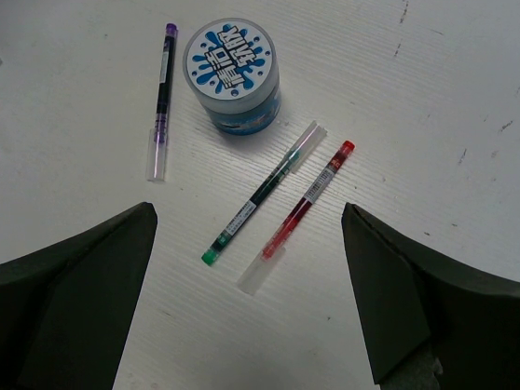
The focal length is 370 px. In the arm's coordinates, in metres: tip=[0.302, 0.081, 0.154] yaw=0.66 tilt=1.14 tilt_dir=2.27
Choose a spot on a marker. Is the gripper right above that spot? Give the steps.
Marker: at (252, 278)
Going straight down, the gripper lands at: (269, 237)
Error right in the picture ≈ -0.013 m
Error up in the picture ≈ -0.032 m
Picture right, in the arm's axes = (cos(yaw), sin(yaw)) = (cos(0.66), sin(0.66)) = (0.790, 0.613)
Picture up, in the arm's axes = (-sin(yaw), cos(yaw)) = (-0.613, 0.790)
Move = error right × picture right + error up × picture up = -0.013 × (0.790, 0.613) + (-0.032) × (-0.613, 0.790) = (0.009, -0.033) m
Target = tip + move = (0.302, 0.081) + (0.009, -0.033) = (0.311, 0.048) m
Length of the move = √(0.009² + (-0.033)²) = 0.034 m
Lined up (within 0.02 m)? 0.034 ≥ 0.02, so no
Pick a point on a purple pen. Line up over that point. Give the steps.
Purple pen: at (158, 134)
Going straight down, the gripper lands at: (269, 237)
Error right in the picture ≈ -0.092 m
Error up in the picture ≈ 0.083 m
Picture right, in the arm's axes = (cos(yaw), sin(yaw)) = (cos(0.66), sin(0.66)) = (0.790, 0.613)
Picture up, in the arm's axes = (-sin(yaw), cos(yaw)) = (-0.613, 0.790)
Move = error right × picture right + error up × picture up = -0.092 × (0.790, 0.613) + 0.083 × (-0.613, 0.790) = (-0.124, 0.009) m
Target = tip + move = (0.302, 0.081) + (-0.124, 0.009) = (0.178, 0.090) m
Length of the move = √((-0.124)² + 0.009²) = 0.124 m
Lined up to begin with (within 0.02 m)? 0.124 ≥ 0.02, so no
